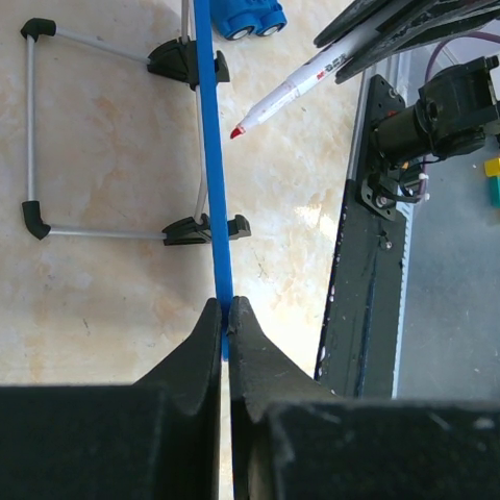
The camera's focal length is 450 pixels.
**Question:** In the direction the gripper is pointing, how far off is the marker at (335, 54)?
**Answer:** 0.100 metres from the fingertips.

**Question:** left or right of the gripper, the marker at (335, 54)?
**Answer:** Right for the marker at (335, 54).

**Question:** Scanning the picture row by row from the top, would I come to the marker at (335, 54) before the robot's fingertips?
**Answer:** Yes.

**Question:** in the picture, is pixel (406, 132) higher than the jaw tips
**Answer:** Yes.

